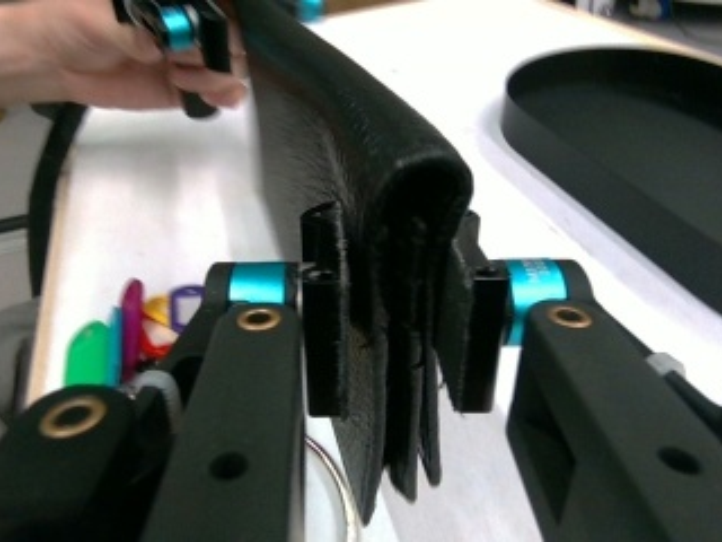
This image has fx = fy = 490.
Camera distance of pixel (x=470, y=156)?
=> 0.329 m.
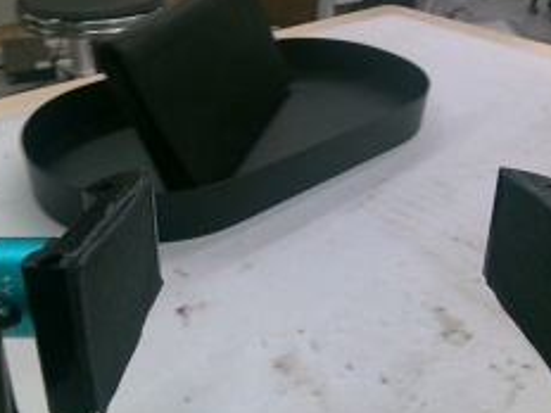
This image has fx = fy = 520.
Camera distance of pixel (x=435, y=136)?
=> 0.370 m.
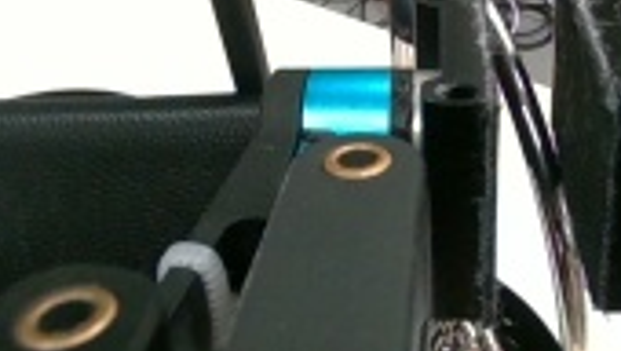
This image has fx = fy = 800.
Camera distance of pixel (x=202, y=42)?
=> 0.423 m.
